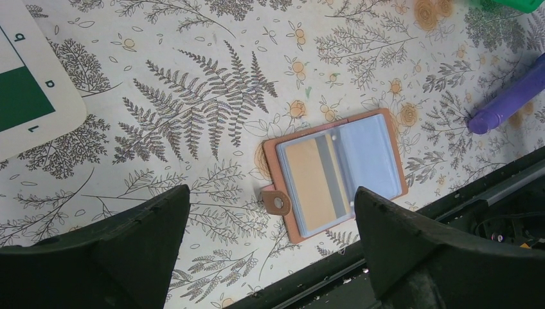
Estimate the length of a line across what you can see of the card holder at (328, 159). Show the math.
True size ≈ 10.0 cm
Edges: (318, 127), (344, 220)
Size in the image = √((344 - 318)² + (220 - 127)²) = 97 px
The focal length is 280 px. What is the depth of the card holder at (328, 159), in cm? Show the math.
Distance = focal length · true size / size in the image = 280 · 10.0 / 97 = 28.9 cm
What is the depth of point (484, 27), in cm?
40.5
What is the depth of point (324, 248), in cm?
28.5
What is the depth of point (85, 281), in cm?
6.9
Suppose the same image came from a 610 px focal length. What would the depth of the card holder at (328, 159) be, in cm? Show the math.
Distance = focal length · true size / size in the image = 610 · 10.0 / 97 = 62.9 cm
